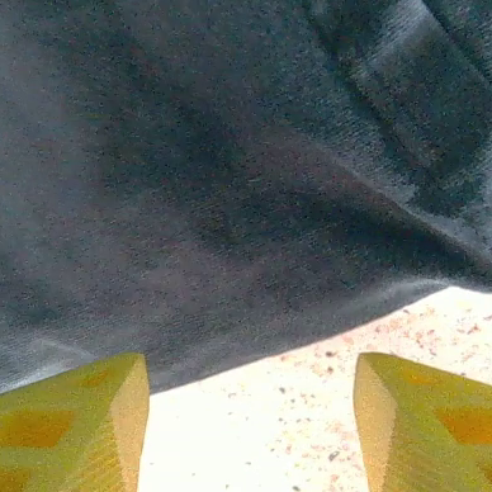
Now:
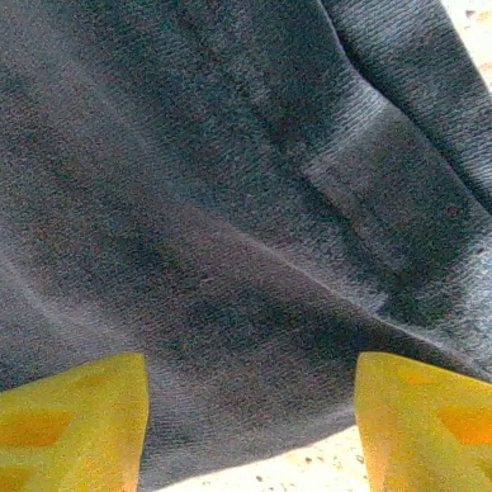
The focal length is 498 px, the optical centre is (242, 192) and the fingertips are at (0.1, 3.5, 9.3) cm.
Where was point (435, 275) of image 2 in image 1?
[461, 165]
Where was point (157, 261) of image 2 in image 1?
[214, 159]
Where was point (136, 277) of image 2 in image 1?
[192, 170]
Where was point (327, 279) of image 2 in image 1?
[366, 169]
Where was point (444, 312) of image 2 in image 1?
[467, 199]
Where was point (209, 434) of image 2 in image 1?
[249, 318]
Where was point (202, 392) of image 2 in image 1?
[247, 276]
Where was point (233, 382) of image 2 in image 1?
[277, 266]
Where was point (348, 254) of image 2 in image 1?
[385, 148]
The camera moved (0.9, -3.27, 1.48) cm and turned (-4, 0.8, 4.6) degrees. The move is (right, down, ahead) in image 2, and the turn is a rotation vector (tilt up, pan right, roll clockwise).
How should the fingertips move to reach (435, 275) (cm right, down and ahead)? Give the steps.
Match in image 1: (461, 165)
Lens distortion: small
Without the rotation = (461, 165) rotated by (4, -0.8, -4.6) degrees = (450, 113)
Parallax in y = 113 - 275 = -162 px
Pixels from centre = 113 - 192 = -79 px
Depth = (focal length * move down - pixels from centre * move ahead) / parallax = (498 * (-3.27) - (-79) * 1.48) / (-162) = (-1628.46 - (-116.92)) / (-162) = -1511.54 / (-162) = 9.3 cm
Right of the camera = (x - centre x) * depth / focal length = (435 - 242) * 9.3 / 498 = 3.6 cm
Down from the camera = (y - centre y) * depth / focal length = (275 - 192) * 9.3 / 498 = 1.6 cm
From the fingertips = (right, down, depth) - fingertips = (3.6, 1.6, 9.3) - (0.1, 3.5, 9.3) = (3.5, -1.9, 0.0) cm
Would closing now pinch that exact spot? maybe
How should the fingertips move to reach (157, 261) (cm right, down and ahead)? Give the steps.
Match in image 1: (214, 159)
Lens distortion: small
Without the rotation = (214, 159) rotated by (4, -0.8, -4.6) degrees = (203, 127)
Parallax in y = 127 - 261 = -134 px
Pixels from centre = 127 - 192 = -65 px
Depth = (focal length * move down - pixels from centre * move ahead) / parallax = (498 * (-3.27) - (-65) * 1.48) / (-134) = (-1628.46 - (-96.2)) / (-134) = -1532.26 / (-134) = 11.4 cm
Right of the camera = (x - centre x) * depth / focal length = (157 - 242) * 11.4 / 498 = -1.9 cm
Down from the camera = (y - centre y) * depth / focal length = (261 - 192) * 11.4 / 498 = 1.6 cm
From the fingertips = (right, down, depth) - fingertips = (-1.9, 1.6, 11.4) - (0.1, 3.5, 9.3) = (-2.0, -1.9, 2.1) cm
Would closing now pinch that exact spot? no
